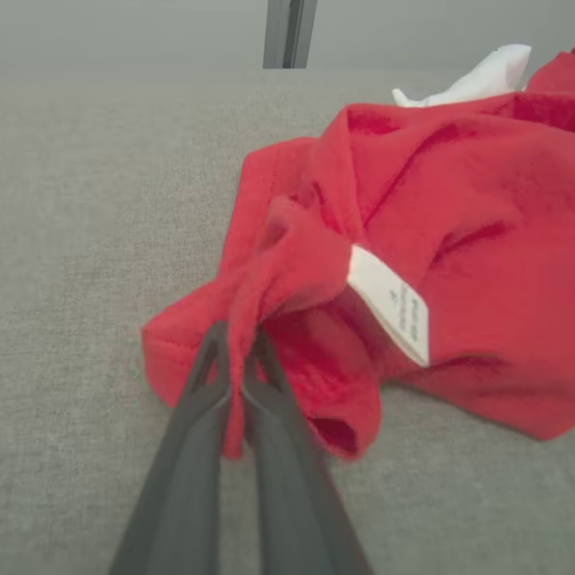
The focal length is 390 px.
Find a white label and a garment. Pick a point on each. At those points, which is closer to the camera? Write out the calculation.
White label: at (396, 304), depth ≈ 10.5 cm
Garment: at (556, 216), depth ≈ 15.7 cm
Compare the depths: 10.5 < 15.7
Answer: white label
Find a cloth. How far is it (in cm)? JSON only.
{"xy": [492, 78], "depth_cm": 24.2}
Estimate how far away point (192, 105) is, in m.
0.263
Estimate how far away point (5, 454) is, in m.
0.121
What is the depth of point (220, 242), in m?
0.175
